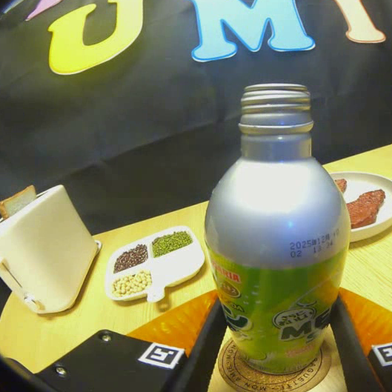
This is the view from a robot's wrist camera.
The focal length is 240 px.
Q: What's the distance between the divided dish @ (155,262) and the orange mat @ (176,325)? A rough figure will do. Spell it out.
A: Two hundred eight millimetres
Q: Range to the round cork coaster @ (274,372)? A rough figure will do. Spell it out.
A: One hundred sixteen millimetres
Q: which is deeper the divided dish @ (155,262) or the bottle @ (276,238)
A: The divided dish
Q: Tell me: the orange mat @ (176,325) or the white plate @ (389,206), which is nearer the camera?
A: The orange mat
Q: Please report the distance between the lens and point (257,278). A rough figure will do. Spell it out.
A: Eighty-two millimetres
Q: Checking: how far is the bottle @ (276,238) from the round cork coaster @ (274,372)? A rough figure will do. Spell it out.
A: One hundred twenty-nine millimetres
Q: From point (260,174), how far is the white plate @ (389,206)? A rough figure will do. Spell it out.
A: Two hundred seventy millimetres
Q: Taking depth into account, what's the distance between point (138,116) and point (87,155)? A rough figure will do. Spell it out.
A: One hundred fifty-six millimetres
